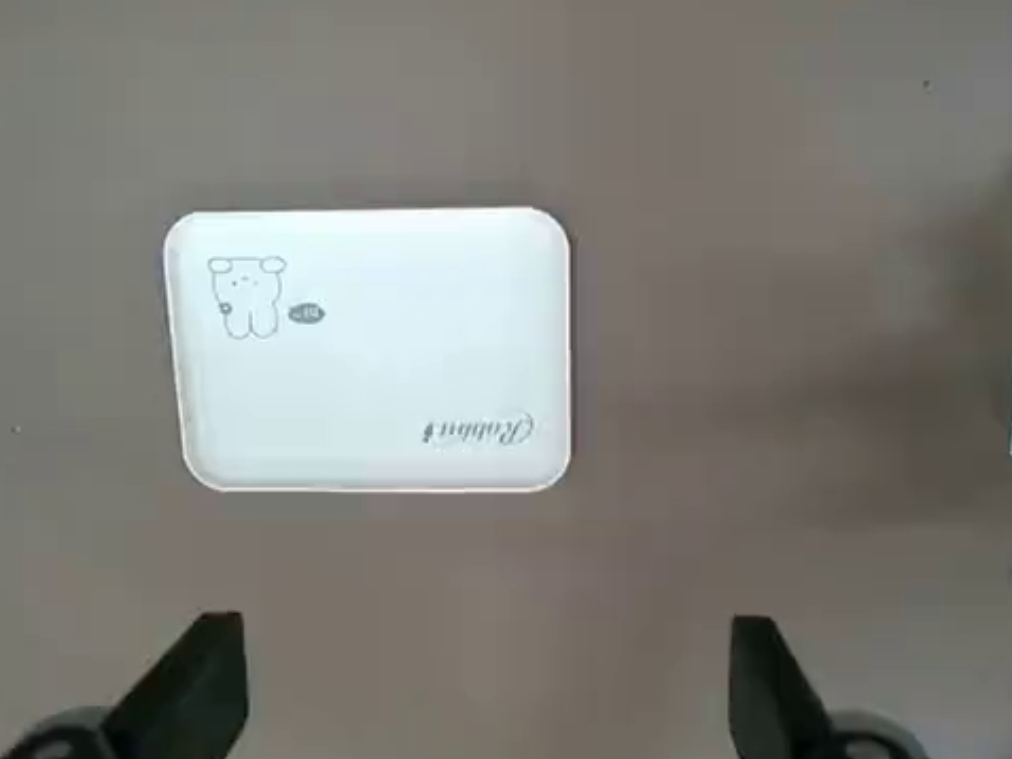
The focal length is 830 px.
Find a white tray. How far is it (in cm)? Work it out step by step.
Location: (365, 350)
Endpoints: (172, 349), (569, 349)
Span in pixels = 569 - 172 = 397 px
Actual span ≈ 31.2 cm
Depth = focal length * actual span / span in pixels = 830 * 31.2 / 397 = 65.2 cm
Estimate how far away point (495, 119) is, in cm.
60.6
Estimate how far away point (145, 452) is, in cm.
66.5
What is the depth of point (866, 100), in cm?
59.7
